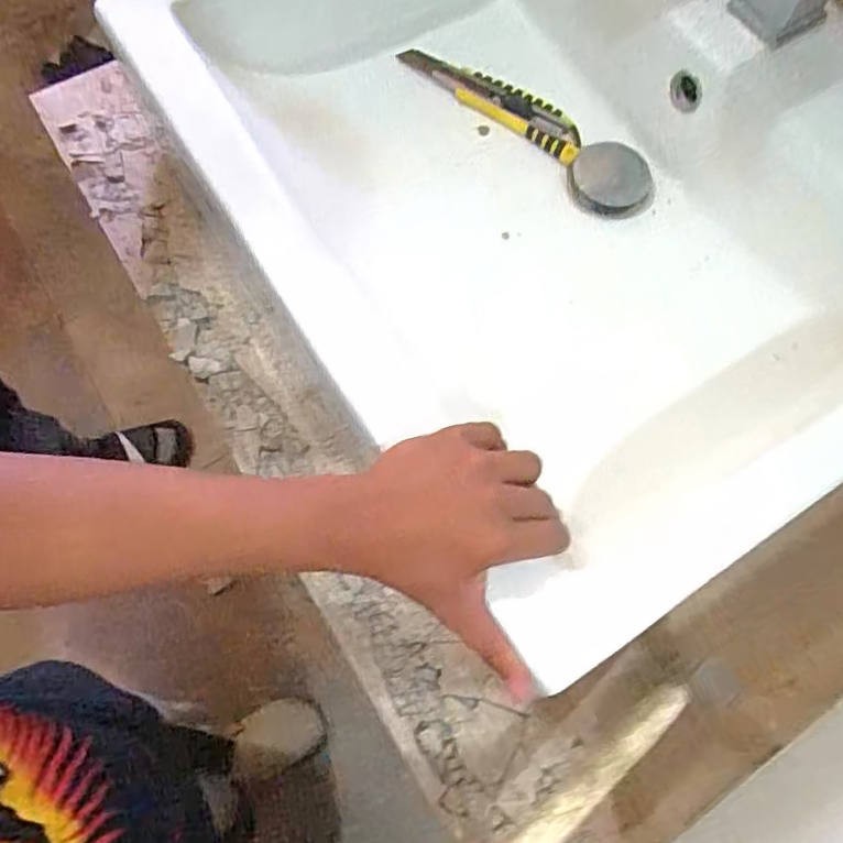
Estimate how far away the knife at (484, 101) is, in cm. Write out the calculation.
Edge pixels: (411, 49), (579, 151)
Actual size parallel to the image plane ≈ 17.1 cm
Size in the image = √((579 − 411)² + (151 − 49)²) = 197 px
Focal length ≈ 680 px
Distance = focal length × actual size ÷ size in the image = 680 × 17.1 ÷ 197 = 59.0 cm
